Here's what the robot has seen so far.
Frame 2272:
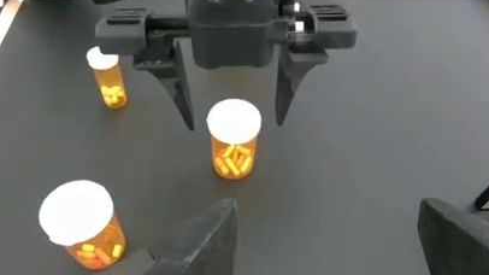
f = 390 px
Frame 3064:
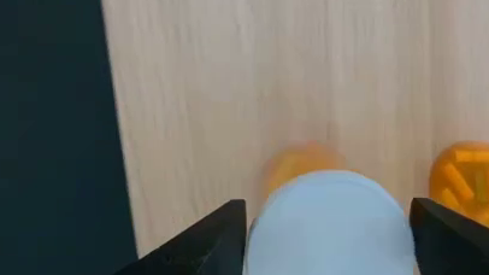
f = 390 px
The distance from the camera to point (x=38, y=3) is 20cm.
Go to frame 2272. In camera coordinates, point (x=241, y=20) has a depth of 23cm.
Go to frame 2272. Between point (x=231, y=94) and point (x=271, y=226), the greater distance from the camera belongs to point (x=231, y=94).
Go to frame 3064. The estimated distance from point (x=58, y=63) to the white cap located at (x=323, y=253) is 17cm.
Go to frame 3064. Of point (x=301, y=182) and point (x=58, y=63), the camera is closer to point (x=301, y=182).
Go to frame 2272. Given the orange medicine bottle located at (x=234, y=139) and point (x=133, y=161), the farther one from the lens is point (x=133, y=161).
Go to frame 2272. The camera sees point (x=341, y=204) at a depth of 36cm.
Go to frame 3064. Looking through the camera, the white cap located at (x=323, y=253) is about 10cm away.
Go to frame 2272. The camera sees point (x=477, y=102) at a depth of 46cm.
